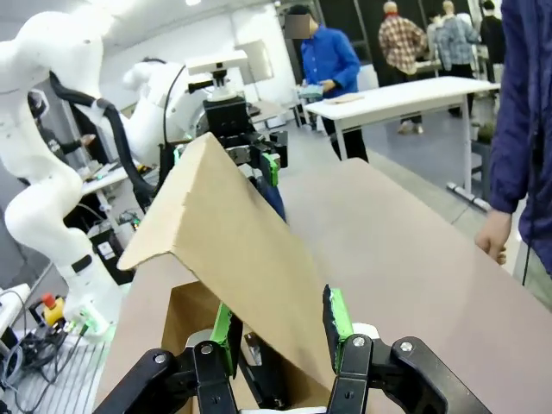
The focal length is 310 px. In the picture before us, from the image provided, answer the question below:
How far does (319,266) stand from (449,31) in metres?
4.142

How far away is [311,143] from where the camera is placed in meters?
4.269

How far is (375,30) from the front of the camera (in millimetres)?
5178

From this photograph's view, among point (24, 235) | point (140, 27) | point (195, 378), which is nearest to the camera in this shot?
point (195, 378)

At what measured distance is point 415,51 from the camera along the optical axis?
319.2cm

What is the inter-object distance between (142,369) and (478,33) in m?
4.521

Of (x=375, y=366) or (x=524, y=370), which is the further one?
(x=524, y=370)

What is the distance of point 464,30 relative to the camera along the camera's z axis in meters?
2.980

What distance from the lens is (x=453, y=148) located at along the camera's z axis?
2.909 metres

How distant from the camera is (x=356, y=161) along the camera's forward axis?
847 millimetres

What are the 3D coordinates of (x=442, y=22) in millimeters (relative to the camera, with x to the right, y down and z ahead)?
(2123, -2455, 3094)

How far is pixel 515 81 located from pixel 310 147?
389.0 cm

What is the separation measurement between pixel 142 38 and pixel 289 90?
2911mm

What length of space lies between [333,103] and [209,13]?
4441 mm

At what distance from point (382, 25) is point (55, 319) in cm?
400.0

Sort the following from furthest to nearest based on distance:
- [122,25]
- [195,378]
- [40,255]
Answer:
[122,25] > [40,255] > [195,378]

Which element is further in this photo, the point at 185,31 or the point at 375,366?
the point at 185,31

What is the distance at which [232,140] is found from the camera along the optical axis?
1.250 ft

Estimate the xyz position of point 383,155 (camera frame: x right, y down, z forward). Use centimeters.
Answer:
(116.4, -63.8, 324.7)

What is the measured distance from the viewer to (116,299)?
704 millimetres

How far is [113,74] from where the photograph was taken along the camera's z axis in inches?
188.81

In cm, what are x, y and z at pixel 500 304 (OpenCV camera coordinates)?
(27.9, 11.2, 30.9)

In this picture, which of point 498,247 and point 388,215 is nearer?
point 498,247
